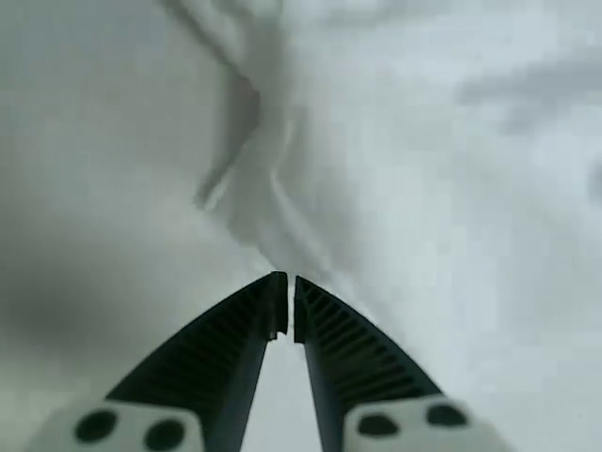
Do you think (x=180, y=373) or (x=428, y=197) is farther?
(x=428, y=197)

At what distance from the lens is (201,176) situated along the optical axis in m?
0.147

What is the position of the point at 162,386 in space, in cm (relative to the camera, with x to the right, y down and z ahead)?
(-3.0, 3.2, 8.6)

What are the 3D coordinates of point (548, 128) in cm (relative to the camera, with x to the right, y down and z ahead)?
(8.0, -3.3, 14.3)

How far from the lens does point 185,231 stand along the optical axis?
0.151 m

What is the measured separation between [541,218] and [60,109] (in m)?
0.165

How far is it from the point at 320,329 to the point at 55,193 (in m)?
0.104

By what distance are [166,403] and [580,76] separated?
0.503 ft

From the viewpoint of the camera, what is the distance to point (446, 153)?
144 millimetres

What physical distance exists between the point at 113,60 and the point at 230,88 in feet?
0.125

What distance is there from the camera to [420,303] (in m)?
0.157

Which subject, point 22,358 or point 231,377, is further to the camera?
point 22,358

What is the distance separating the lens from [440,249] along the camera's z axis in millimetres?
153

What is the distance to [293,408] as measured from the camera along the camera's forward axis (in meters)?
0.169

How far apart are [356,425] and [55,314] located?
0.131 m

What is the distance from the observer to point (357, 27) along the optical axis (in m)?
0.134

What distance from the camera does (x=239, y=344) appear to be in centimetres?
10.1

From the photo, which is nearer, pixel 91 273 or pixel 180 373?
pixel 180 373

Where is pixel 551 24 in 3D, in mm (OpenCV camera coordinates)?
(76, -64, 134)

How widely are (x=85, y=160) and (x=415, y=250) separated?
4.66 inches

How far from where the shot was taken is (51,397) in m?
0.165
